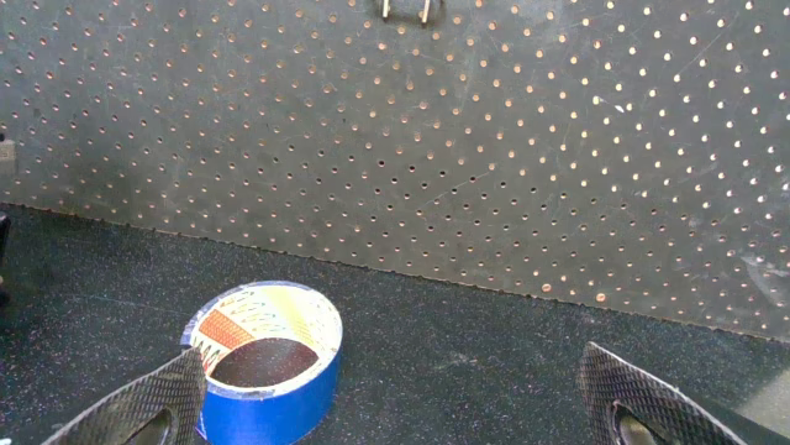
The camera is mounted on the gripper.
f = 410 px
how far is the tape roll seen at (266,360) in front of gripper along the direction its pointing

12.6 centimetres

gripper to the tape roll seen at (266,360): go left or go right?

Left

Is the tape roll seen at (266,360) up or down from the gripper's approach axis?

Down

